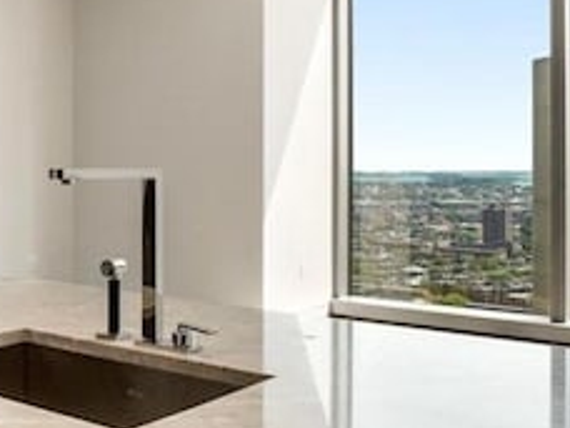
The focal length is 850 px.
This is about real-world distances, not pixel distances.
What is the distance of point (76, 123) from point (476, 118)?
2312mm

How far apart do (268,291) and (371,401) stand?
3.31 metres

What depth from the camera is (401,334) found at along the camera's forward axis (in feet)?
6.31

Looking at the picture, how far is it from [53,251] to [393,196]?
2034 millimetres

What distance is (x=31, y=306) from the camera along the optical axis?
2091 mm

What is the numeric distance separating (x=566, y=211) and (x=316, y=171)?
128cm

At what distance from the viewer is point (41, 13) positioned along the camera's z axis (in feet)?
16.3

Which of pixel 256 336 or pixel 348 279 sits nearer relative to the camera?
pixel 256 336

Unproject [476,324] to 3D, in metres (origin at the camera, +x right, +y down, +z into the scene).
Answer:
(0.97, 0.58, 4.91)

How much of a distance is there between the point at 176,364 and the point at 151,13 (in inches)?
144

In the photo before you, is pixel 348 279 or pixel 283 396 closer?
pixel 283 396

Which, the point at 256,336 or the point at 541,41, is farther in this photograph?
the point at 541,41

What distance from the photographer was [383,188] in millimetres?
5172

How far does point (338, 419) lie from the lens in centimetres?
124

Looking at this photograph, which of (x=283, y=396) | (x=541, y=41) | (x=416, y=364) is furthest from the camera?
(x=541, y=41)

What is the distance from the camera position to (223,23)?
4.68m

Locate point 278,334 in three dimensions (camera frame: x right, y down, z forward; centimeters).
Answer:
(-2, 25, 184)

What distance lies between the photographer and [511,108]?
480 cm

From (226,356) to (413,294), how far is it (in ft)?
11.8

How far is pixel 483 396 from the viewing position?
4.65ft

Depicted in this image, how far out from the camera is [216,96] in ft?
15.5

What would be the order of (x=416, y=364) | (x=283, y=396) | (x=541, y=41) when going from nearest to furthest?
1. (x=283, y=396)
2. (x=416, y=364)
3. (x=541, y=41)

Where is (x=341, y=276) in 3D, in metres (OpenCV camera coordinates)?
(0.30, 0.37, 5.31)
